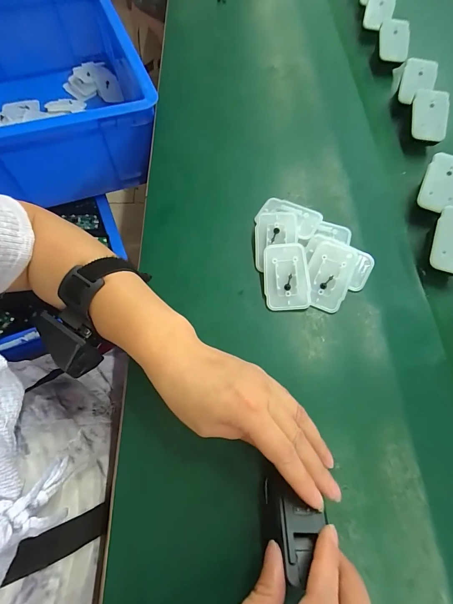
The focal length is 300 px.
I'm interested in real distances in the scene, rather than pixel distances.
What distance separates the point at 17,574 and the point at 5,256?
0.236 metres

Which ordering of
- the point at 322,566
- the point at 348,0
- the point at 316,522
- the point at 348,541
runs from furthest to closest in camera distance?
the point at 348,0 > the point at 348,541 > the point at 316,522 > the point at 322,566

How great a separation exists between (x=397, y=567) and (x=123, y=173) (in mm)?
576

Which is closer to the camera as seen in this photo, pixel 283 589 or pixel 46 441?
pixel 283 589

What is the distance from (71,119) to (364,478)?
0.524 metres

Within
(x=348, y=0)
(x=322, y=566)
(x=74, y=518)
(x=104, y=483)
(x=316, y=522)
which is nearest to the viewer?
(x=322, y=566)

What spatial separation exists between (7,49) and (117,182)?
1.199ft

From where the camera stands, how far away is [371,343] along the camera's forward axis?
0.286 metres

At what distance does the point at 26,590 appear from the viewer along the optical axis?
0.724ft

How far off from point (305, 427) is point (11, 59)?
82.3 cm

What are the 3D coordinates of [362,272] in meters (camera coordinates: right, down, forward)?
(0.137, -0.030, 0.303)

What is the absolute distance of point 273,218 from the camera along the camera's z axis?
329 mm

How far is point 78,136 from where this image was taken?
0.425 metres

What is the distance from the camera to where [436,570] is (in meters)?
0.215

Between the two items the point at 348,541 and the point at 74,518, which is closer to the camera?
the point at 348,541

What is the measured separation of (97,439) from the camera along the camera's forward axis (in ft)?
1.021

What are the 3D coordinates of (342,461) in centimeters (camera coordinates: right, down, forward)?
(9.7, 13.4, 25.1)

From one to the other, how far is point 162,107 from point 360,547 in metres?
0.613

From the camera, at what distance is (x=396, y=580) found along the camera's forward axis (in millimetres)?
215

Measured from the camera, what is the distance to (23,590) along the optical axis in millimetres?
219

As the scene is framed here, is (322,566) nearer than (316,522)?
Yes

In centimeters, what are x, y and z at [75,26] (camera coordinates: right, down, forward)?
(-27.9, -50.9, 55.5)

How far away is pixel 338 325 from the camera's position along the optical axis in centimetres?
29.4
